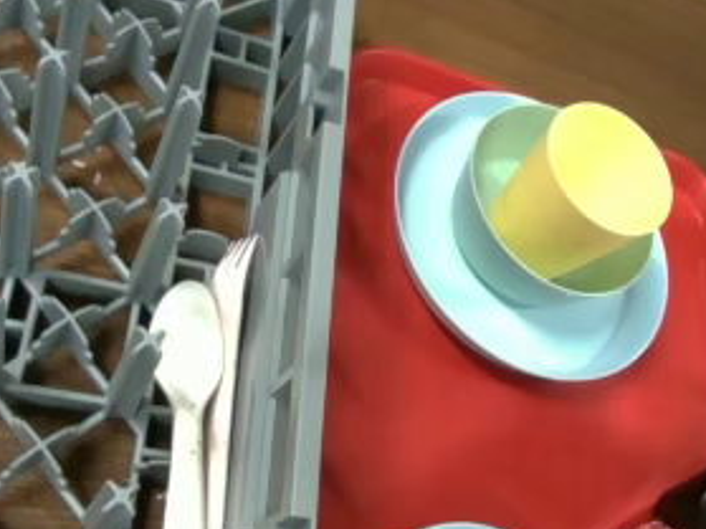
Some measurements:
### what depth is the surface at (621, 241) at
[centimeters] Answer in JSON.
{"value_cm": 40.0}

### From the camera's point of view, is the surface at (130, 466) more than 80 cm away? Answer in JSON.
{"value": false}

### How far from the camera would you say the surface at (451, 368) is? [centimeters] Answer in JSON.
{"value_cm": 42.8}

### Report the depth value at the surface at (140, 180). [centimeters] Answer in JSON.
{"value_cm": 40.1}

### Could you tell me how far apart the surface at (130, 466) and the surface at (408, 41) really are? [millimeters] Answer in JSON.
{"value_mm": 316}

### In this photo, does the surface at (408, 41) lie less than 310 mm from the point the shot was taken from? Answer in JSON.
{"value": false}

